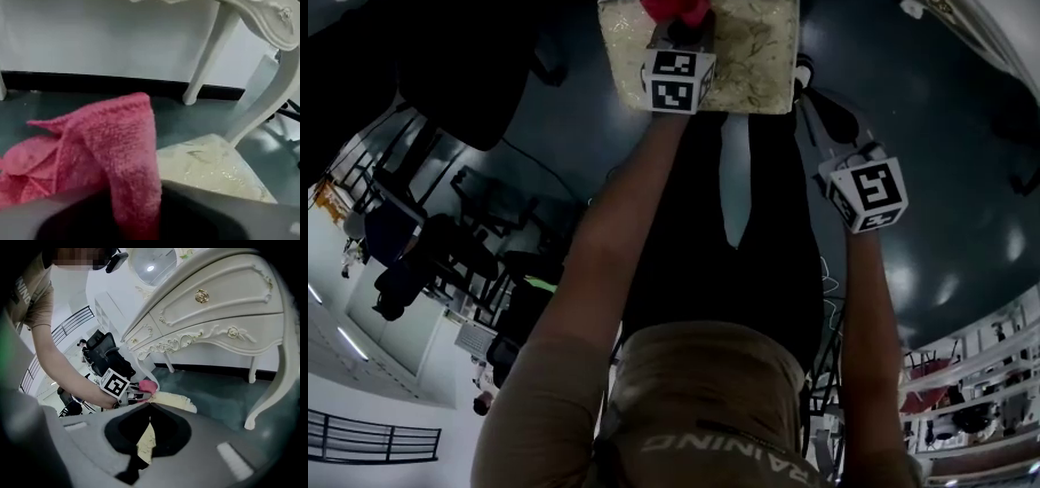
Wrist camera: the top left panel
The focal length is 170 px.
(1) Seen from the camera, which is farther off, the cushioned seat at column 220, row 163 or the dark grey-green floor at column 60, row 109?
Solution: the dark grey-green floor
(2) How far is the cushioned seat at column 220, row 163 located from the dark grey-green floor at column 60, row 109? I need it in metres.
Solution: approx. 0.71 m
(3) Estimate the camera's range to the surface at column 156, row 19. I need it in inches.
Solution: approx. 23 in
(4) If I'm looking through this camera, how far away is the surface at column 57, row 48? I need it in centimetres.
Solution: approx. 59 cm
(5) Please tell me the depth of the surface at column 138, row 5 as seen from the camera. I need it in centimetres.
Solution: approx. 54 cm
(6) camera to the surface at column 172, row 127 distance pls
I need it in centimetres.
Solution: approx. 79 cm
